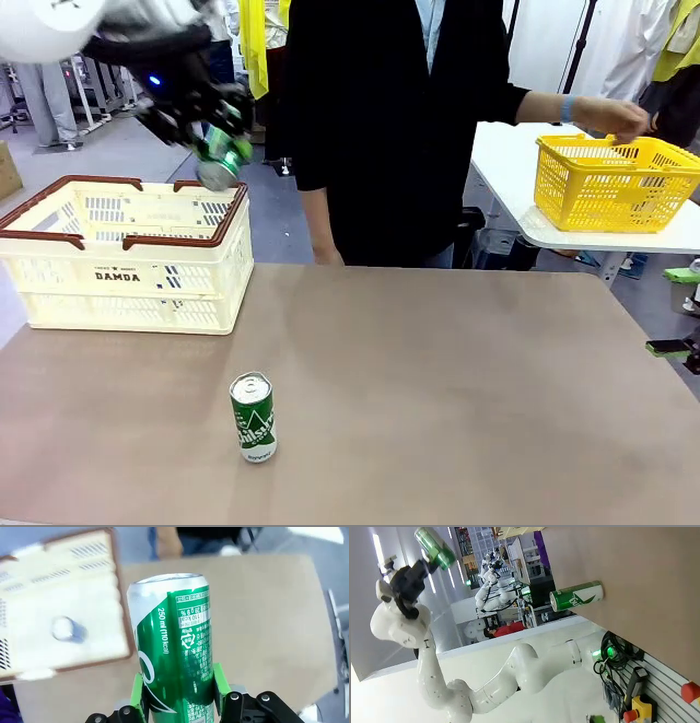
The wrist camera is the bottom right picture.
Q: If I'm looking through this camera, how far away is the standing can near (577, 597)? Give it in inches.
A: 22.6
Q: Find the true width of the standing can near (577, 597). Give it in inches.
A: 2.0
